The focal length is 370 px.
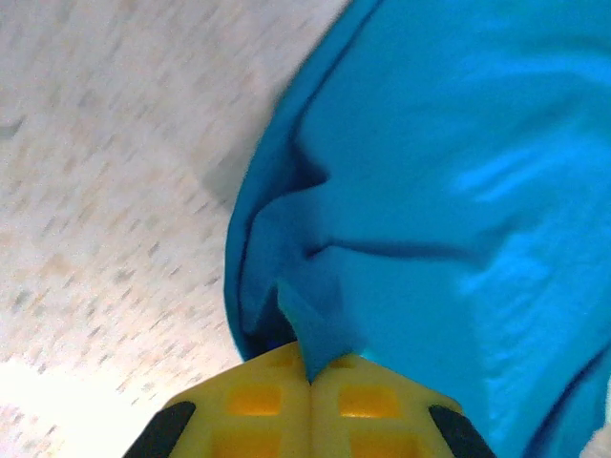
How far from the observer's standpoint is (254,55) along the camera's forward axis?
148mm

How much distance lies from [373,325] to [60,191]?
165 millimetres

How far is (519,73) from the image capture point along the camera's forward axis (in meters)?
0.231

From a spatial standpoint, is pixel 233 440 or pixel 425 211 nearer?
pixel 233 440

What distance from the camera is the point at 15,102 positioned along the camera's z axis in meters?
0.112

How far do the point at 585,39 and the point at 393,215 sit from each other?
197 mm

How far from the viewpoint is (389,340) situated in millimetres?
223

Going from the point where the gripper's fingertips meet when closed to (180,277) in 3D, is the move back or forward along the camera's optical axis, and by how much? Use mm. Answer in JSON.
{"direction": "forward", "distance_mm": 58}

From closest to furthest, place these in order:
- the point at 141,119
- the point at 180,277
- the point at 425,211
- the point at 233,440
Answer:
the point at 233,440 → the point at 141,119 → the point at 180,277 → the point at 425,211

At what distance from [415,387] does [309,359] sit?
0.022m

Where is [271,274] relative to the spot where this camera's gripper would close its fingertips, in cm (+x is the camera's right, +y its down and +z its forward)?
(-1.6, -1.5, 6.5)

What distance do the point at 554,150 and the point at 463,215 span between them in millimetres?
101

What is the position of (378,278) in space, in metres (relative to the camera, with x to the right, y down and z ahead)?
(0.040, 0.028, 0.206)

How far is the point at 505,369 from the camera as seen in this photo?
0.305m

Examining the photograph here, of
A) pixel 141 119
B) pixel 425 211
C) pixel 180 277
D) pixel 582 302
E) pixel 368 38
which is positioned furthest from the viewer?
pixel 582 302

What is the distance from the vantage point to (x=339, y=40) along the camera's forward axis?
165 millimetres

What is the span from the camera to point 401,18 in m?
0.180

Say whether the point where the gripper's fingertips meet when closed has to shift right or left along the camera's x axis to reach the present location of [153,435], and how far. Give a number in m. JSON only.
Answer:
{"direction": "left", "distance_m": 0.024}

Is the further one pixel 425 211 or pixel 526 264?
pixel 526 264

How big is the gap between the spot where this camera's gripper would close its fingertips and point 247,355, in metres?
0.078

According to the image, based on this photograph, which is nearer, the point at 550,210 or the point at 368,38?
the point at 368,38

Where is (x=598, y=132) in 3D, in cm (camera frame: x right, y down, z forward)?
(22.9, -7.5, 28.7)

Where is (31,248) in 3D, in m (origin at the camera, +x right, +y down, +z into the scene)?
(-0.091, 0.007, 0.122)

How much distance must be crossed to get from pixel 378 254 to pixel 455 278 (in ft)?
0.232

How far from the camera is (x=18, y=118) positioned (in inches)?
4.44

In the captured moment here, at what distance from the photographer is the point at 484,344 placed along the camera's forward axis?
0.278m

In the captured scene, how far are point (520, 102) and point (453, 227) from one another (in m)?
0.094
